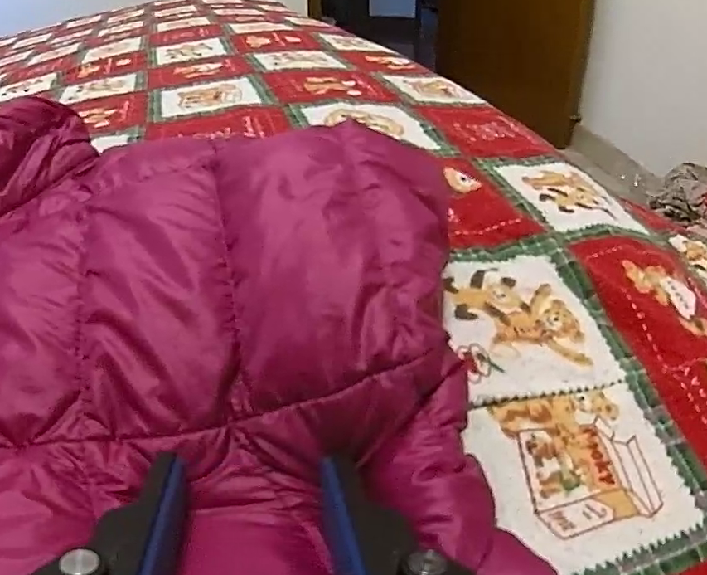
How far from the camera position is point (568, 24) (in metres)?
1.738

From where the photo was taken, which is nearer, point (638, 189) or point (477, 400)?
point (477, 400)

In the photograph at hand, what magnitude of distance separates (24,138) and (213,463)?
0.679 ft

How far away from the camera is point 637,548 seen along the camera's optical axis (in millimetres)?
114

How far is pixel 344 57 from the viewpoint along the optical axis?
1.604ft

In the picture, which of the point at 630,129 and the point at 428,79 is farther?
the point at 630,129

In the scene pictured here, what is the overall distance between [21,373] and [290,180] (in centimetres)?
9.7

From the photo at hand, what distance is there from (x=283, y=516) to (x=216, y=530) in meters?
0.016

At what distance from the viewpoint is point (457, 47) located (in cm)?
244.3

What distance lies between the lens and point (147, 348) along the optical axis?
0.120 metres

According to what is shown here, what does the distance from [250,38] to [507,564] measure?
23.35 inches

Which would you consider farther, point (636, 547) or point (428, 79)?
point (428, 79)

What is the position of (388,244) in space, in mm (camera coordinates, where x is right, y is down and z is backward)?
(10, -12, -141)

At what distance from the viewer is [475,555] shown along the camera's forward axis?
91 millimetres

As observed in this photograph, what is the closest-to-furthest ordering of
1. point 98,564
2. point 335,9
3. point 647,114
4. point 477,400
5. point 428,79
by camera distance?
point 98,564 → point 477,400 → point 428,79 → point 647,114 → point 335,9

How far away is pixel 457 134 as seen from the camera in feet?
1.085

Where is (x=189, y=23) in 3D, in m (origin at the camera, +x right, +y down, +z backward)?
(-0.218, -0.394, -0.648)

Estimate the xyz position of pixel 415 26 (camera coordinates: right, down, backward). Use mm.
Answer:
(608, -2155, -3838)

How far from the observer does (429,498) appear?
102 mm

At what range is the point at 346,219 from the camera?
0.471 feet

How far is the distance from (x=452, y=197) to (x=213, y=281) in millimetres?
159

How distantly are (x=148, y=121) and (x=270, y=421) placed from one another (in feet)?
0.962

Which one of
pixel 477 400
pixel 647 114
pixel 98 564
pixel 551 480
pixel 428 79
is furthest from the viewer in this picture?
pixel 647 114
